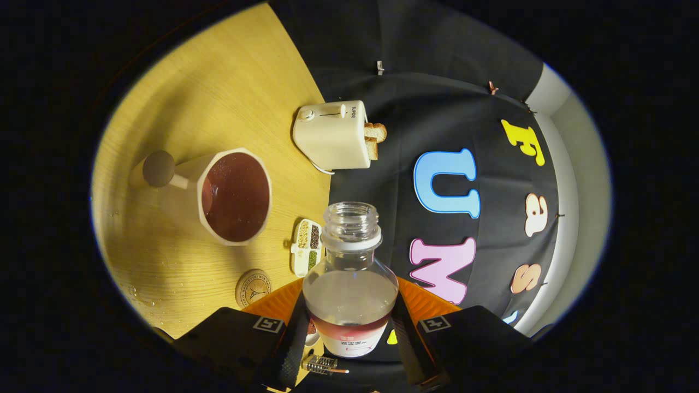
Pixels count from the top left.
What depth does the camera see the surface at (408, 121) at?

0.693 meters.

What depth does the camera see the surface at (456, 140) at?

0.663 meters.

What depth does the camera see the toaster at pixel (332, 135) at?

0.320 meters.

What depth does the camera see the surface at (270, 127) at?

0.293 meters.

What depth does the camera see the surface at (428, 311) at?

0.078 meters.

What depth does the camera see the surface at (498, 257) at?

0.579 meters.

